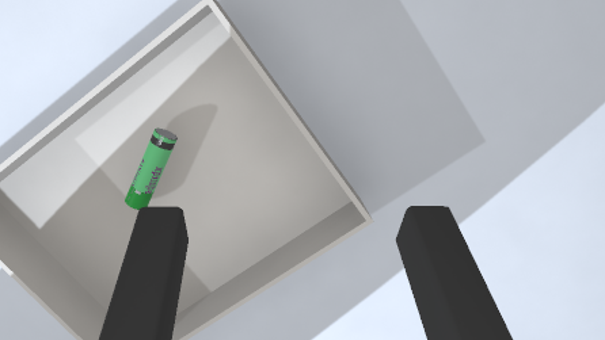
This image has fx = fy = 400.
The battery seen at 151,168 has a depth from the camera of 22.4 cm.
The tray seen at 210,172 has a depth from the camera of 24.3 cm.
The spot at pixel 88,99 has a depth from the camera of 19.2 cm.
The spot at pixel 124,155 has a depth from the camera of 23.4 cm.
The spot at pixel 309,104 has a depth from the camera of 23.8 cm.
